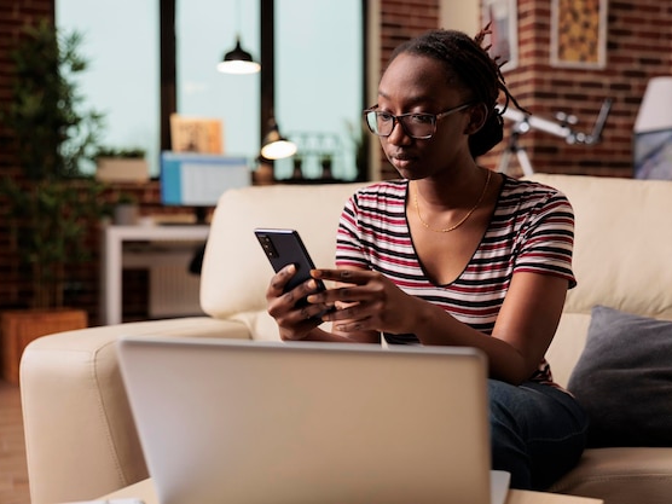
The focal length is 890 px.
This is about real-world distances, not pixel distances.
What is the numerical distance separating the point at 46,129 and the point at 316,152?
77.8 inches

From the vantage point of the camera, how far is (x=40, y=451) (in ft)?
5.29

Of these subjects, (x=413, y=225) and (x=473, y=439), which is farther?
(x=413, y=225)

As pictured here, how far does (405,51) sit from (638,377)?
2.47 feet

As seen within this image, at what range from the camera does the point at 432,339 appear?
1.18 metres

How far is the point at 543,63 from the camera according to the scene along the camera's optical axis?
16.4 feet

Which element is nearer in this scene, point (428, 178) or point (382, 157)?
point (428, 178)

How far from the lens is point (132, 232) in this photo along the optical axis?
469 cm

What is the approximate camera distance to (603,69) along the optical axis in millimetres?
5171

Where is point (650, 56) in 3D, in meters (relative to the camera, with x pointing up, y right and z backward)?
(1.17, 1.88, -5.31)

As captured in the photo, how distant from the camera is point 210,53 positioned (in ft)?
19.6

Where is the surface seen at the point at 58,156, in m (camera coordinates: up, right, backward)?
(0.52, -1.50, -4.85)

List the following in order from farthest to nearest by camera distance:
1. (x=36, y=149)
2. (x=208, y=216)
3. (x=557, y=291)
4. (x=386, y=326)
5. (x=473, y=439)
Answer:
1. (x=208, y=216)
2. (x=36, y=149)
3. (x=557, y=291)
4. (x=386, y=326)
5. (x=473, y=439)

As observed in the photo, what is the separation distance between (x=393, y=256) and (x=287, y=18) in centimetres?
490

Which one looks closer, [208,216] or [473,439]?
[473,439]

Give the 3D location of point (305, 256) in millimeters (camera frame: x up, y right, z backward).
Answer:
(-6, -39, -1137)

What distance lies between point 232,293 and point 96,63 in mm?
3984

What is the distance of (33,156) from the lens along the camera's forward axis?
479cm

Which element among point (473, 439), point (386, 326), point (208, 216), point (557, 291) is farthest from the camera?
point (208, 216)

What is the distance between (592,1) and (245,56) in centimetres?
201

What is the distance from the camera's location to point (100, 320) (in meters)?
5.17

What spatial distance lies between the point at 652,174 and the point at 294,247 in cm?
420

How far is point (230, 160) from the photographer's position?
518 cm
